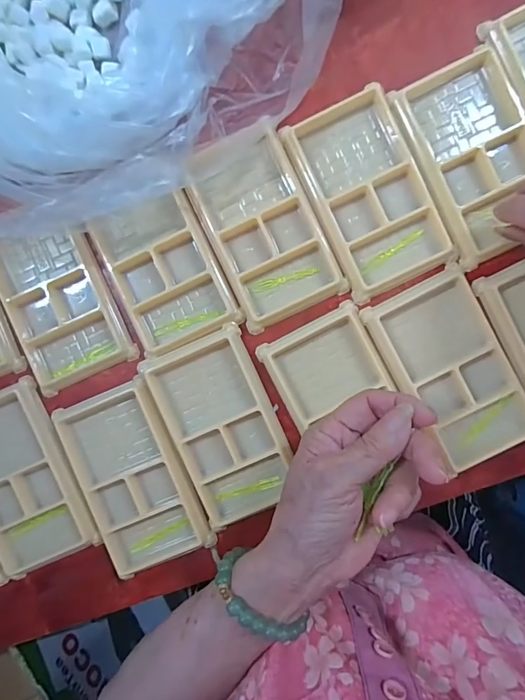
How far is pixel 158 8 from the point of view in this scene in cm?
27.2

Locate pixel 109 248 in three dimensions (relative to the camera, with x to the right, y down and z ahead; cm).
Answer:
(-11.6, -7.6, 31.2)

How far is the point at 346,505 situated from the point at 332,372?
11.3 cm

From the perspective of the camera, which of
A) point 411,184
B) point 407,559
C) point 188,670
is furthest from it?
point 407,559

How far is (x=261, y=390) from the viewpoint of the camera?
0.975 feet

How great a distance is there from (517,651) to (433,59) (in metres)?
0.404

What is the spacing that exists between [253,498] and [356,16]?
1.186ft

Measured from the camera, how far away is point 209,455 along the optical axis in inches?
12.09

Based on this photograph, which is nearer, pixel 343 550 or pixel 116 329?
pixel 343 550

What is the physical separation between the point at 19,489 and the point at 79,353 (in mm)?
111

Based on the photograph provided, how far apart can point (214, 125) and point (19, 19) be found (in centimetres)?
17.0

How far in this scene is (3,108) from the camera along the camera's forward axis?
263mm

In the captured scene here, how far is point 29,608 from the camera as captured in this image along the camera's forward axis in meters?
0.316

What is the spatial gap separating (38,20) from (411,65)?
270 mm

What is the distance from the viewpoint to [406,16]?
29.9cm

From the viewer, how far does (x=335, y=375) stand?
0.980 feet

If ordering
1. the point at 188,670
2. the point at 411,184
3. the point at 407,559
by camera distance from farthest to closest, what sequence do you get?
the point at 407,559, the point at 411,184, the point at 188,670

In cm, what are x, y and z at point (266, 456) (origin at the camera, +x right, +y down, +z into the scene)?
(0.3, 7.8, 28.9)

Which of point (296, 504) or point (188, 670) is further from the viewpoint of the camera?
point (188, 670)

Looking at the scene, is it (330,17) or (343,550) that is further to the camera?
(330,17)

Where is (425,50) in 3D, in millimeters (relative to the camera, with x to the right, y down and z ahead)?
(118, -215, 298)

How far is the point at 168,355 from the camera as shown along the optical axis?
0.300 m

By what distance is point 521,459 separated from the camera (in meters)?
0.291
